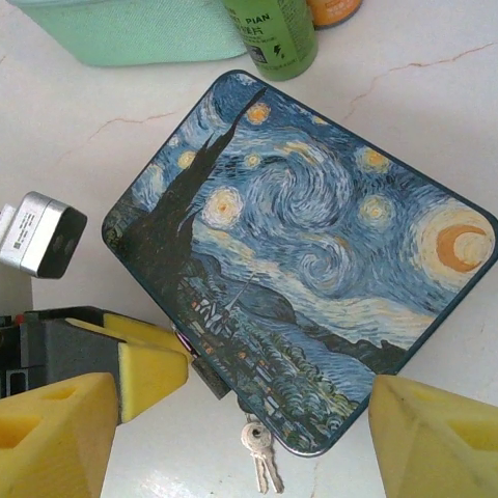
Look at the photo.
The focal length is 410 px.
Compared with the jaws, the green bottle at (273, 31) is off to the right.
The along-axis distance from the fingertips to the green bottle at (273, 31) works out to 22.9 centimeters.
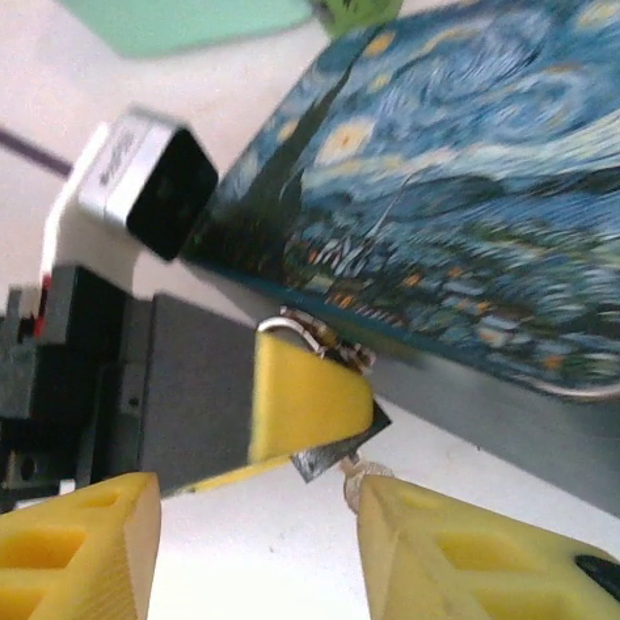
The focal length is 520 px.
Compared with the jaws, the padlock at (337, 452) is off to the right.
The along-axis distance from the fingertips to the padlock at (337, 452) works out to 5.0 centimeters.
